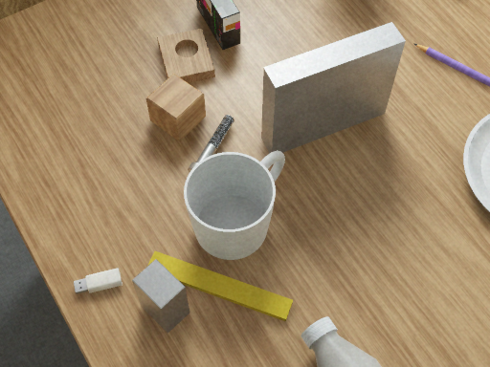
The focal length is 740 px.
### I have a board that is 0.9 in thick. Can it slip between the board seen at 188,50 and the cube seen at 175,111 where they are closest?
No

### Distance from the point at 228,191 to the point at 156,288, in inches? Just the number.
5.9

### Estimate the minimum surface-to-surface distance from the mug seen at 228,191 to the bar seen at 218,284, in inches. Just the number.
0.7

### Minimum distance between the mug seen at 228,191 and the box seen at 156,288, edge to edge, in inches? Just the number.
1.9

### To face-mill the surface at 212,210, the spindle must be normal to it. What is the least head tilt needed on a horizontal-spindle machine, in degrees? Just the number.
90

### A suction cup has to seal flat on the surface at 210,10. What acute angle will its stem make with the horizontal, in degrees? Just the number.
1

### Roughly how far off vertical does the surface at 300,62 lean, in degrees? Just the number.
90

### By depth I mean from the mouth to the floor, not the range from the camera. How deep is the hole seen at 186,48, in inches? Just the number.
0.4

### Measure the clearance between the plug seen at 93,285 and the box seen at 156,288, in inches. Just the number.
1.1

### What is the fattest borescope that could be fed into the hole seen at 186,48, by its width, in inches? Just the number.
1.0

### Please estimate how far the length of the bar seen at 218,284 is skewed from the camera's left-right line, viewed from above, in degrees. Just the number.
21

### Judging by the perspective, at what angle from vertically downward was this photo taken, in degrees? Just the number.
30

